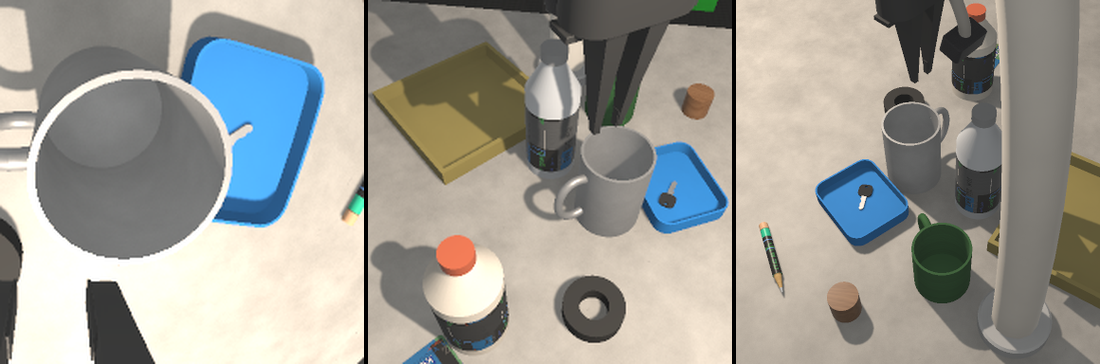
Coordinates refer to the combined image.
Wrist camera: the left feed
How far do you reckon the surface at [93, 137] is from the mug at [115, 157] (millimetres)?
20
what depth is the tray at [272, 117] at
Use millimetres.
285
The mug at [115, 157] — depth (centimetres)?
26.1
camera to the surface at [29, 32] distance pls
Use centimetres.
21.8
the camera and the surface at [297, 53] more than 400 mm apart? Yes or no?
No.
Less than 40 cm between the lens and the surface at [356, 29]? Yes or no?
Yes.
